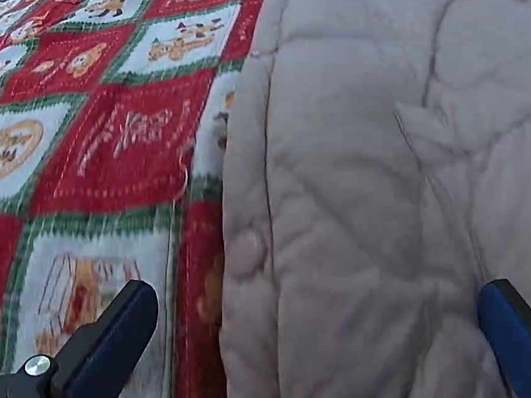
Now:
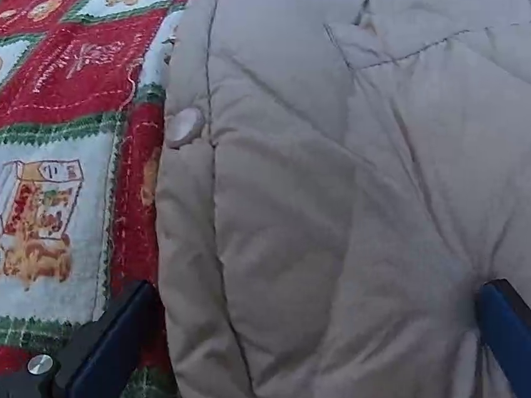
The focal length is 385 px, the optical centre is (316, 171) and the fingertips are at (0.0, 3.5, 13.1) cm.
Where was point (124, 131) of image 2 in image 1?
[180, 228]
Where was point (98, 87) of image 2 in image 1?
[148, 172]
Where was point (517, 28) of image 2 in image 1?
out of view
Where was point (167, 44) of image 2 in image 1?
[219, 121]
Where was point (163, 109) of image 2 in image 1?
[221, 210]
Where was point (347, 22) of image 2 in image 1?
[414, 103]
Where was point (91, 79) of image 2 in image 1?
[140, 161]
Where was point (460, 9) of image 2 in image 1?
out of view
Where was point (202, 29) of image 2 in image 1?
[257, 121]
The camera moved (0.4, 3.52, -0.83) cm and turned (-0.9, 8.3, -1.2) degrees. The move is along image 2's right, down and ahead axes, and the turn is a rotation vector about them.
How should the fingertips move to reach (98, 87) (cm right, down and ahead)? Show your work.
Same point in image 1: (148, 172)
Lens distortion: too large to triangulate
Depth: about 15.9 cm
Right of the camera: about -10.4 cm
Down from the camera: about -4.0 cm
Offset = (right, down, depth) - fingertips = (-10.4, -4.0, 15.9) - (0.0, 3.5, 13.1) = (-10.4, -7.5, 2.8) cm
If I closed now, would that point be between the fingertips? no
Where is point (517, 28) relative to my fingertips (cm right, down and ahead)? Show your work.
Same point in image 1: out of view, so can't triangulate
Depth: about 15.3 cm
Right of the camera: about 9.4 cm
Down from the camera: about -6.7 cm
Offset = (right, down, depth) - fingertips = (9.4, -6.7, 15.3) - (0.0, 3.5, 13.1) = (9.4, -10.2, 2.2) cm
If I closed now, would that point be between the fingertips? no
